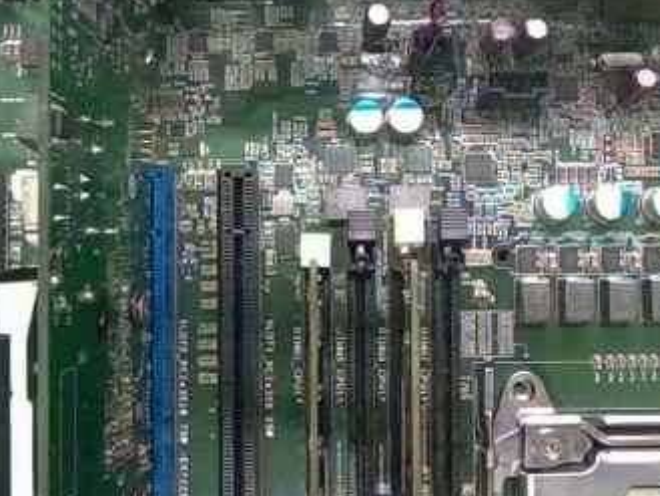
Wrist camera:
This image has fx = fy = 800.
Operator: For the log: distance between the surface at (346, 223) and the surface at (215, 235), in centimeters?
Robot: I get 3.2 centimeters.
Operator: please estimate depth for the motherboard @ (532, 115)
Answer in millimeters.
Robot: Somewhere near 192 millimeters.
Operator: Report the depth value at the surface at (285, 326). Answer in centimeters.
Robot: Looks like 19.2 centimeters.
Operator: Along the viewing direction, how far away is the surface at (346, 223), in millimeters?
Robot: The camera is 191 millimeters from the surface at (346, 223).
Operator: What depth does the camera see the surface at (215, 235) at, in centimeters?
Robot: 19.4 centimeters, roughly.
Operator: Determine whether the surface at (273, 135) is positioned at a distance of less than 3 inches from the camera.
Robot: No
